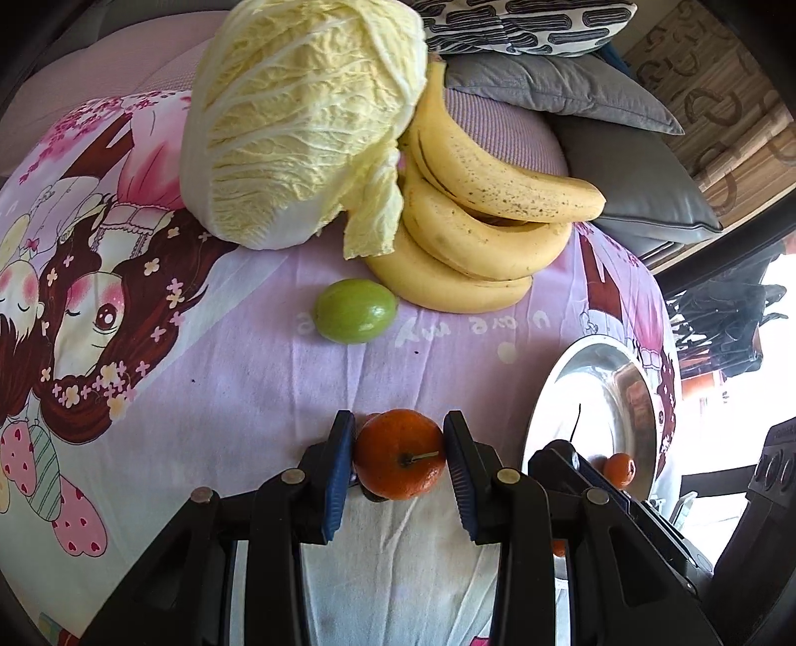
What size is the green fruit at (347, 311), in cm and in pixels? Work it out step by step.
Physical size ~ 5.0 cm
Endpoints: (313, 311), (396, 311)
Size in pixels = 396 - 313 = 83 px
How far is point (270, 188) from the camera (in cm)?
11.0
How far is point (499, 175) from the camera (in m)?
0.150
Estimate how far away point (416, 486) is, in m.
0.107
